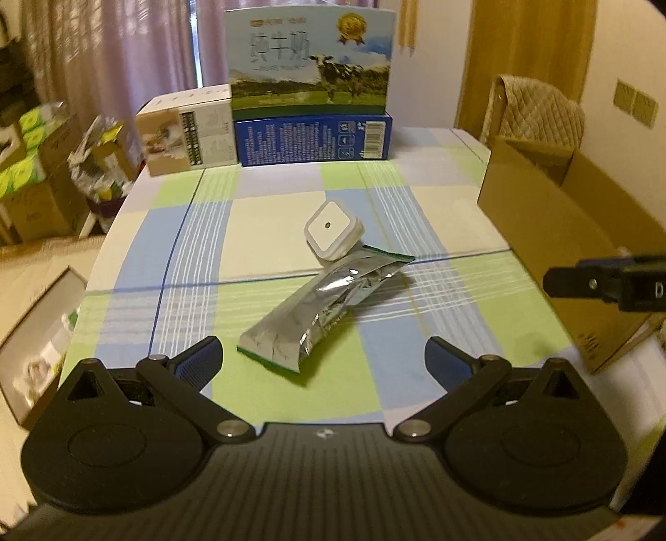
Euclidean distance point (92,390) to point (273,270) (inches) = 11.9
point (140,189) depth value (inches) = 19.7
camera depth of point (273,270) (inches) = 14.6
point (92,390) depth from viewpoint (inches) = 2.7
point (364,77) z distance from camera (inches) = 18.2
